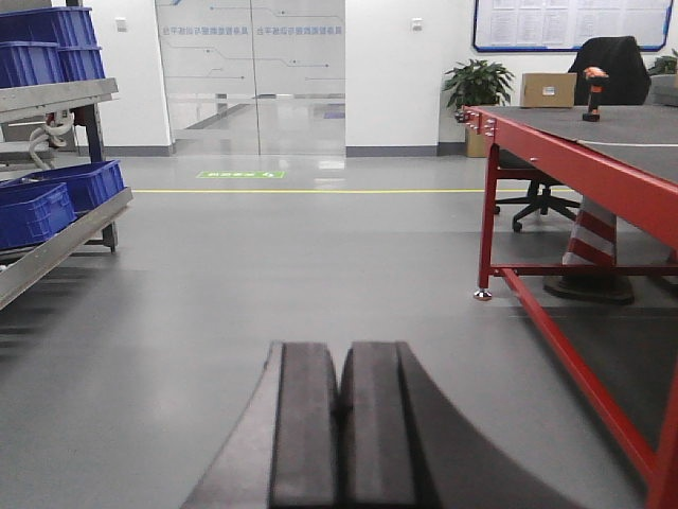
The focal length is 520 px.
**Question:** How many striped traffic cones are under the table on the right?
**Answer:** There is one striped traffic cone under the table.

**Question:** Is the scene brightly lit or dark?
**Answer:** The scene is brightly lit.

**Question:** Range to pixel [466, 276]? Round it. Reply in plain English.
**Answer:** Depth: 2.5 m.

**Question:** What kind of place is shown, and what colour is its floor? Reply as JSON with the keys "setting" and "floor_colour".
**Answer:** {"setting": "indoor workshop or warehouse", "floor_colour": "grey"}

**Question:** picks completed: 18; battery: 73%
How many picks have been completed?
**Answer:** 18 picks have been completed.

